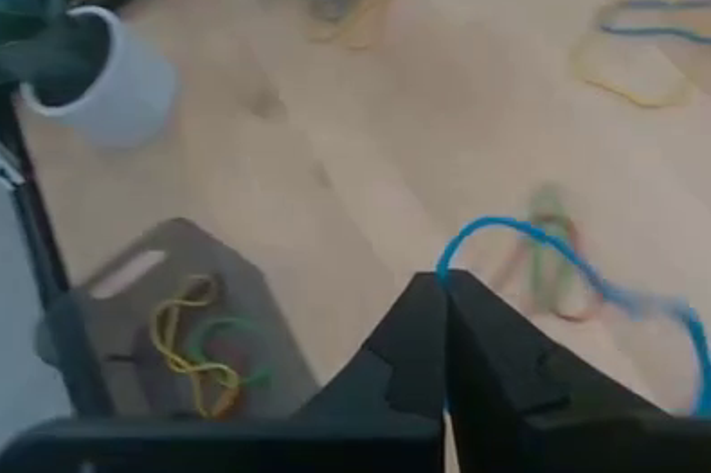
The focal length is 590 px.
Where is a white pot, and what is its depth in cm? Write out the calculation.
Position in the image: (117, 114)
Endpoints: (76, 130), (138, 37)
Size in pixels = √((138 - 76)² + (130 - 37)²) = 112 px
True size ≈ 8.9 cm
Depth = focal length · true size / size in pixels = 590 · 8.9 / 112 = 46.9 cm
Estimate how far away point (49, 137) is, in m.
0.54
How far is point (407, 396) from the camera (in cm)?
6.3
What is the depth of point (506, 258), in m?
0.38
